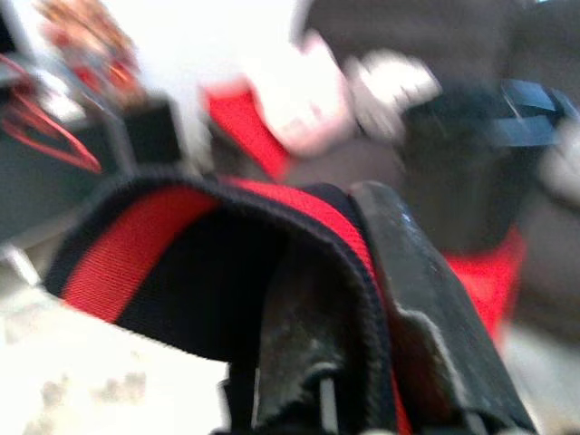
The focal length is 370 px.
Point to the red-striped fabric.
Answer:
(182,272)

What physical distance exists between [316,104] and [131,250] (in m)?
1.184

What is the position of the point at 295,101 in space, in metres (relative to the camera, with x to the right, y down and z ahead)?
(0.015, -0.344, 1.156)

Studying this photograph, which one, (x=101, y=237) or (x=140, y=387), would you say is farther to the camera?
(x=140, y=387)

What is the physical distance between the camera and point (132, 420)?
936 mm

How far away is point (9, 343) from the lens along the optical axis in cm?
115.6

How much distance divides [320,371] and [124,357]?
47.46 inches

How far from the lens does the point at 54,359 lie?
1.097 m

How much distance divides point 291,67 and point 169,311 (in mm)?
1215

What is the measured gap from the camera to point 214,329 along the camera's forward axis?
0.087 meters

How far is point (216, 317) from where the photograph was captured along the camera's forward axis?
0.284 feet

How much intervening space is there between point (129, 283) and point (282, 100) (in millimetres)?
1129

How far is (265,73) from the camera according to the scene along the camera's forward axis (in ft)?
3.741

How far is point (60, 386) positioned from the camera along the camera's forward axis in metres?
1.023

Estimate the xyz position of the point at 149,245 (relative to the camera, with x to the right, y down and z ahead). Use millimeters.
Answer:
(-28, 7, 73)

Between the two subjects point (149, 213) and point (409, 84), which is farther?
point (409, 84)

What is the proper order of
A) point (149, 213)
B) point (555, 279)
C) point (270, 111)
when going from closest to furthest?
1. point (149, 213)
2. point (555, 279)
3. point (270, 111)

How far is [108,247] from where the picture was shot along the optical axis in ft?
0.227
